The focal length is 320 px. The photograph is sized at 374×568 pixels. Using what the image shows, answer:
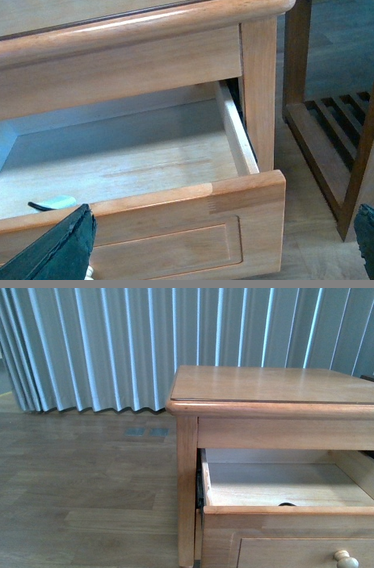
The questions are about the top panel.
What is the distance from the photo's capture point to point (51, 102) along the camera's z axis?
1.203 ft

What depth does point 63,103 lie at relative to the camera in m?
0.370

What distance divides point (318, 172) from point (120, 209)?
23.16 inches

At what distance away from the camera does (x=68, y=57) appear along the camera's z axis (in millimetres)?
334

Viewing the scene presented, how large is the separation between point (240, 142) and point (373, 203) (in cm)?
37.2

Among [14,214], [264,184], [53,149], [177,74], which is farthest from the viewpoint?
[53,149]

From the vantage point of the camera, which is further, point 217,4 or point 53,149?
point 53,149

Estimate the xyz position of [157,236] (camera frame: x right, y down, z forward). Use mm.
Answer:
(-26, 86, 284)

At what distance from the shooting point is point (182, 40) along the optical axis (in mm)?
337

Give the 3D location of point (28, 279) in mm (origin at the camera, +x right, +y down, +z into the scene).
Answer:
(-33, 29, 67)

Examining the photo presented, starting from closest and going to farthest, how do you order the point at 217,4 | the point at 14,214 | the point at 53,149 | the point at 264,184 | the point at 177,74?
the point at 264,184 < the point at 217,4 < the point at 177,74 < the point at 14,214 < the point at 53,149

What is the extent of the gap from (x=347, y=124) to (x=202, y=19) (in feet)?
2.163

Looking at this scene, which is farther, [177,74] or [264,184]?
[177,74]

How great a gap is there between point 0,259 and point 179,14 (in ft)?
0.920

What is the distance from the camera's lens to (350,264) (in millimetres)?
610

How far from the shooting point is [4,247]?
278 mm

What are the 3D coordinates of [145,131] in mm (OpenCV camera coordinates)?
(-66, -14, 515)

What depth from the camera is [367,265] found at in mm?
93

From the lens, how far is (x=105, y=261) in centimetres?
30.0

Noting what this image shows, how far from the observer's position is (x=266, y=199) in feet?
0.873

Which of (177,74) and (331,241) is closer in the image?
(177,74)

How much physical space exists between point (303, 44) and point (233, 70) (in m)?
0.518

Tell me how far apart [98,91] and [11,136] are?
0.885 ft
